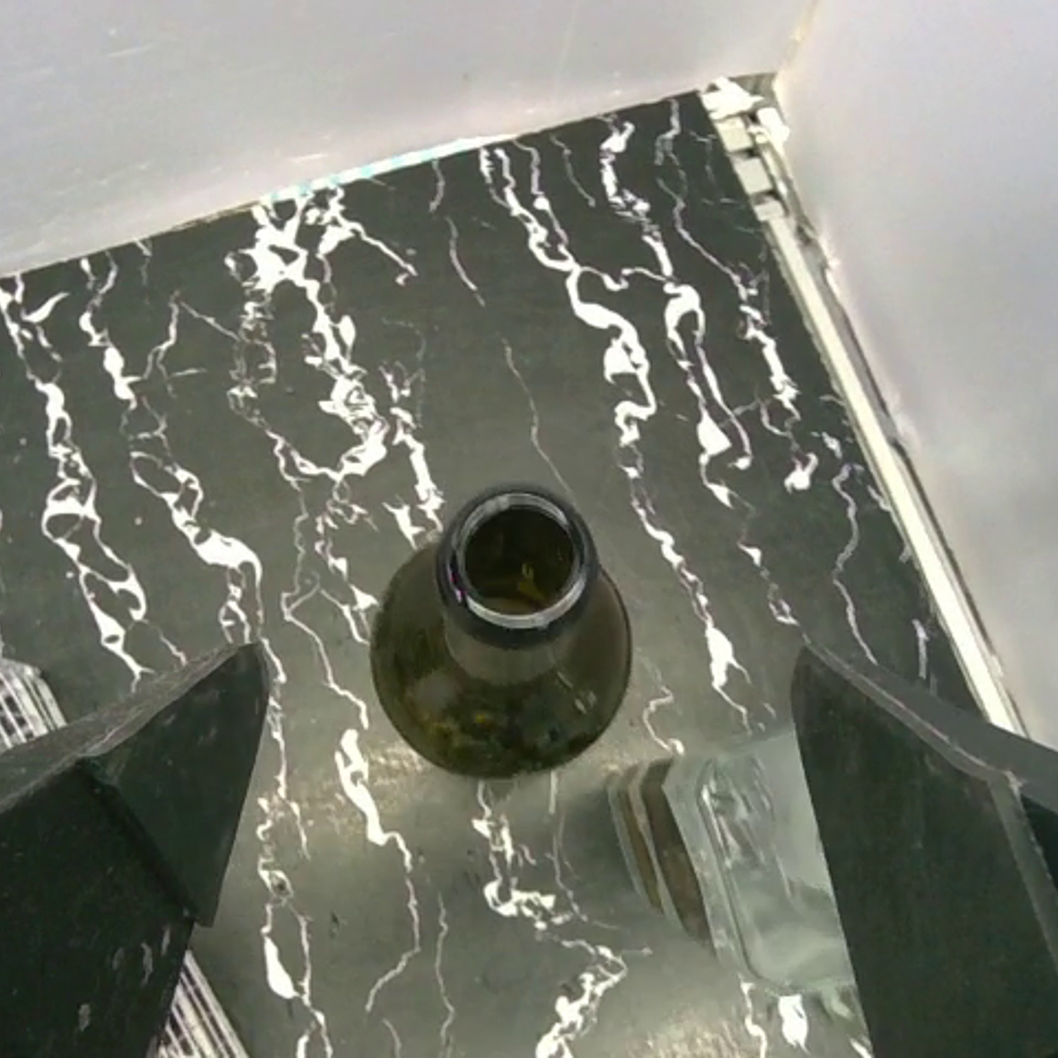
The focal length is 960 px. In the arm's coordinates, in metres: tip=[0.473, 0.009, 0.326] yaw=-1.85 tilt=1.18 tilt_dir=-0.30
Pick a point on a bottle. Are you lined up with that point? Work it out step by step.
Bottle: at (501, 622)
Where the gripper would land if lowered straight down: (509, 730)
Offset right in the image ≈ -0.003 m
Offset up in the image ≈ 0.008 m
Image right, in the arm's axes = (cos(yaw), sin(yaw)) = (cos(-1.85), sin(-1.85)) = (-0.276, -0.961)
Image up, in the arm's axes = (-sin(yaw), cos(yaw)) = (0.961, -0.276)
Move = offset right * image right + offset up * image up = -0.003 * (-0.276, -0.961) + 0.008 * (0.961, -0.276) = (0.009, 0.001) m
Goal = tip + move = (0.473, 0.009) + (0.009, 0.001) = (0.482, 0.010) m
Distance to move = sqrt(0.009^2 + 0.001^2) = 0.009 m
Lined up (within 0.02 m)? 0.009 < 0.02, so yes
